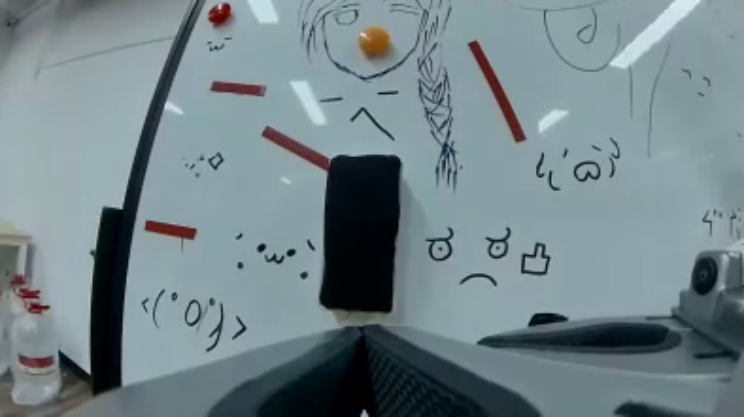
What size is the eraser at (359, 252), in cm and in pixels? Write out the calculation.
Actual size ≈ 11.1 cm
Endpoints: (357, 310), (364, 155)
Apparent size = √((364 − 357)² + (310 − 155)²) = 155 px
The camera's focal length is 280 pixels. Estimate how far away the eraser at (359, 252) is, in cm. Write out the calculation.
Distance from the camera = focal length × actual size / apparent size = 280 × 11.1 / 155 = 20.1 cm
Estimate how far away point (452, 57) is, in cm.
24.2
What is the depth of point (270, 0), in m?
0.280
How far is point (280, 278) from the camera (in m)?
0.223
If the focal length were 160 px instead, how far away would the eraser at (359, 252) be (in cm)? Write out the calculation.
Distance from the camera = focal length × actual size / apparent size = 160 × 11.1 / 155 = 11.5 cm
